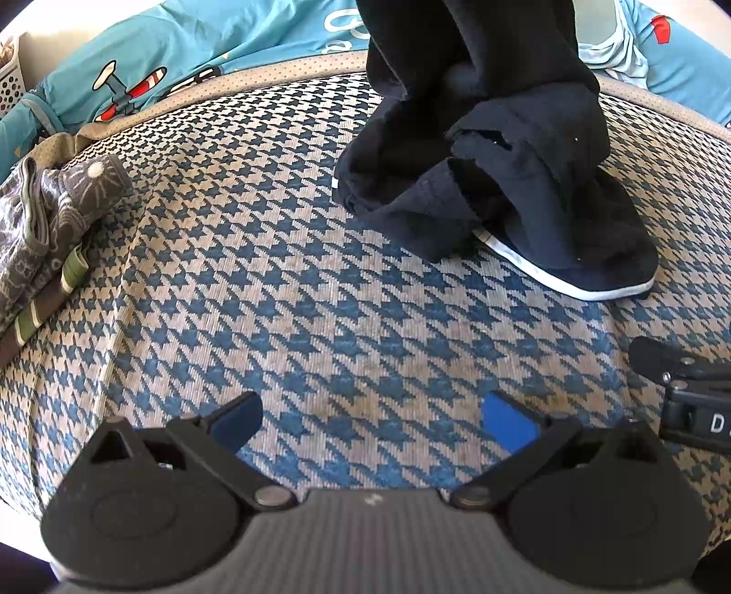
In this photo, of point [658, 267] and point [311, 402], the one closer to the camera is point [311, 402].
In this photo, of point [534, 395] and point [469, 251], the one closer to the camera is point [534, 395].
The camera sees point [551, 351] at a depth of 16.4 cm.
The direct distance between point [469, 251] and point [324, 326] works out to 9.4 cm.
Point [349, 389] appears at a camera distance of 16.0 cm.
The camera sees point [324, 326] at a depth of 17.4 cm.
